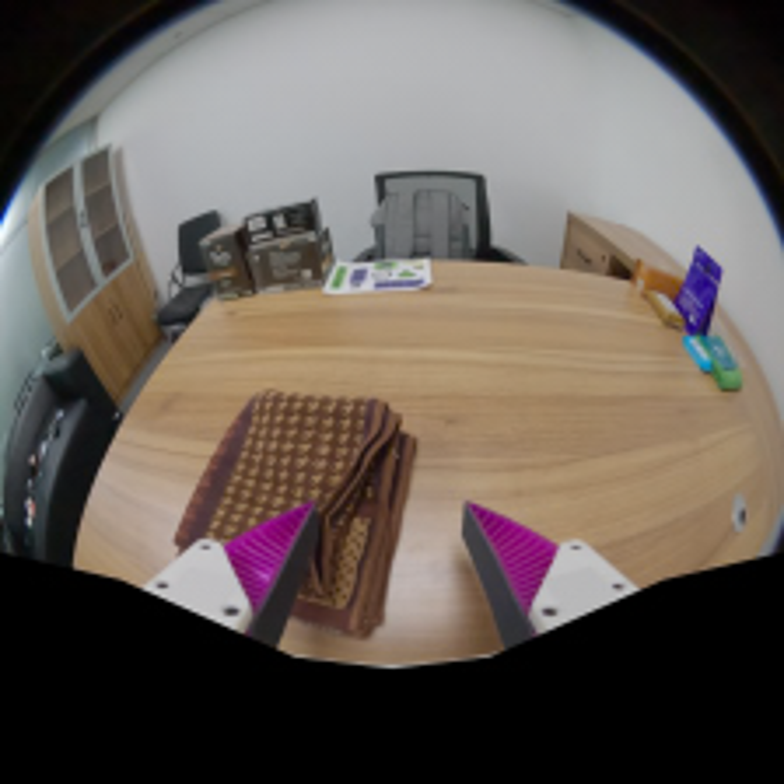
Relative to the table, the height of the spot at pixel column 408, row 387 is 0.0 centimeters.
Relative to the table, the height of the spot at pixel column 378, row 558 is 1.7 centimeters.
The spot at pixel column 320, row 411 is 5.0 centimeters above the table.
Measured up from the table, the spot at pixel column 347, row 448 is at 4.1 centimeters.
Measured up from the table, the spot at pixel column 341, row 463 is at 4.0 centimeters.
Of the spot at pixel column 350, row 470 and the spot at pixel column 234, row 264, the spot at pixel column 234, row 264 is higher.
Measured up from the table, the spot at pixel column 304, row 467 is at 4.0 centimeters.
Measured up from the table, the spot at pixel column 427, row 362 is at 0.0 centimeters.
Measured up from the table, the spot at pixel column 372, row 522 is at 2.0 centimeters.
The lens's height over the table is 24.8 centimeters.
